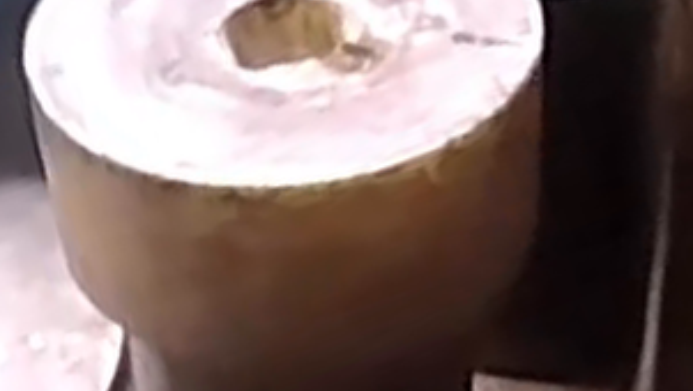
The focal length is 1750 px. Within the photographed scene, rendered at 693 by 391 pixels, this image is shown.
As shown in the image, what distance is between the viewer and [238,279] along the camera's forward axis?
0.475 meters

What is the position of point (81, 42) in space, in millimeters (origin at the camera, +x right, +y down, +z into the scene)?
(-75, -44, 503)

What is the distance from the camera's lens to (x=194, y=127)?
0.473 meters

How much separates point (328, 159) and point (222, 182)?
0.029 meters

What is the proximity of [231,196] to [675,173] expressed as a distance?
185 millimetres

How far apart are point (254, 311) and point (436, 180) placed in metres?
0.067

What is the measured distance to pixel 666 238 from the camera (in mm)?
594

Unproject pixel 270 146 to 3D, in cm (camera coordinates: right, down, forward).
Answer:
(-2.0, -1.3, 46.7)

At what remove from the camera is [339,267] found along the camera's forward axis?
0.474 meters

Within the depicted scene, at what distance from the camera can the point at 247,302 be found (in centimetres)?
48.4

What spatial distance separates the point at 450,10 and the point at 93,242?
0.403 feet

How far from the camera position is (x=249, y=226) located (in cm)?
46.3

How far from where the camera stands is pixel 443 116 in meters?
0.470

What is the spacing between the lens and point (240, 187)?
0.455 m

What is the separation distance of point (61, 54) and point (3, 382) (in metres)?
0.212

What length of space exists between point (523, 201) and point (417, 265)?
0.176 feet

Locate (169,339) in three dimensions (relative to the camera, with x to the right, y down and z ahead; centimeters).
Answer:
(-5.1, 4.1, 50.4)

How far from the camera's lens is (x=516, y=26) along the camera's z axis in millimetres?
501
